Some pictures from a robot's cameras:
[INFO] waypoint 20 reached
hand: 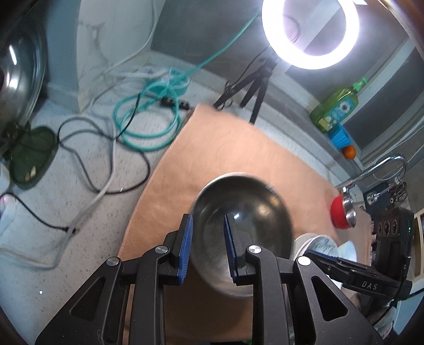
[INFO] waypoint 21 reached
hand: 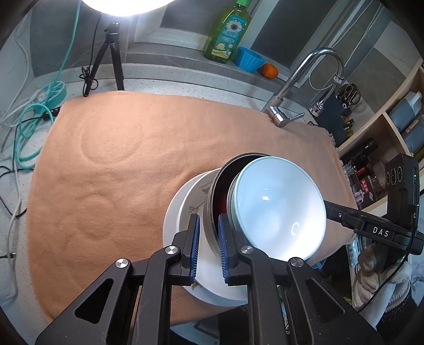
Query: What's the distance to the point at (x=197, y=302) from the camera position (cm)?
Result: It's 17.0 cm away.
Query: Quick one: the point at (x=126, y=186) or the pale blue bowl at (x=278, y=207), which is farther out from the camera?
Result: The point at (x=126, y=186).
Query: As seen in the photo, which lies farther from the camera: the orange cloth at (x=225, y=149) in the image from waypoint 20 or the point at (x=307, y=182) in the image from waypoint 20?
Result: Looks like the point at (x=307, y=182) in the image from waypoint 20.
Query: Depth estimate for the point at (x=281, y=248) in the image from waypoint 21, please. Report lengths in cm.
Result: 13.1 cm.
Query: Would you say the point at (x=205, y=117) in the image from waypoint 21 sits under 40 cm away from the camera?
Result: Yes
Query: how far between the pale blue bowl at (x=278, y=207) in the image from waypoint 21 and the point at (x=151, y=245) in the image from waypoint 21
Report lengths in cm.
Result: Around 16.1 cm, point to point.
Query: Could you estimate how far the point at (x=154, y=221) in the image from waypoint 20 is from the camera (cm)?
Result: Depth: 19.6 cm.
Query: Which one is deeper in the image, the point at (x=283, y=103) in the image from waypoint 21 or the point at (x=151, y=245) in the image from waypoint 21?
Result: The point at (x=283, y=103) in the image from waypoint 21 is farther.
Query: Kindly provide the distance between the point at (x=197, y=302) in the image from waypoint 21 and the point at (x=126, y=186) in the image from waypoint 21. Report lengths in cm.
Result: My estimate is 19.2 cm.
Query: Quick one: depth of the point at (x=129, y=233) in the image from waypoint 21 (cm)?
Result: Depth: 18.5 cm.
